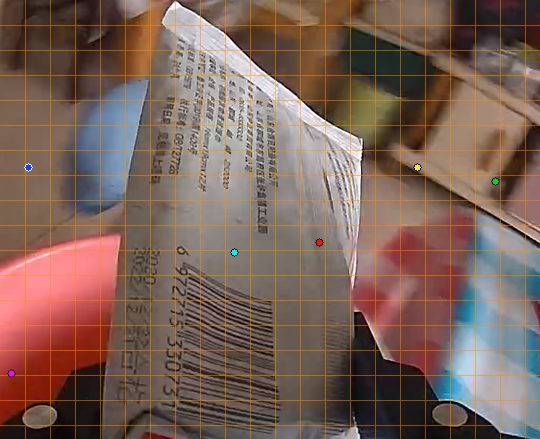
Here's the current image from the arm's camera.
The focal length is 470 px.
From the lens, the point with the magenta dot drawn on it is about 7.9 inches away.
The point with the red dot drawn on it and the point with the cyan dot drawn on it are 1.1 inches apart.
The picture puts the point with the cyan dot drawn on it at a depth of 4.4 inches.
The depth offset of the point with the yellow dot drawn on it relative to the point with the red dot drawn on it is 51.8 inches.
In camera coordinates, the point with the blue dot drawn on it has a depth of 41.0 inches.
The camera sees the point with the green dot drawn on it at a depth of 53.5 inches.
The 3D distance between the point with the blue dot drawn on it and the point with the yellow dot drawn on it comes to 44.7 inches.
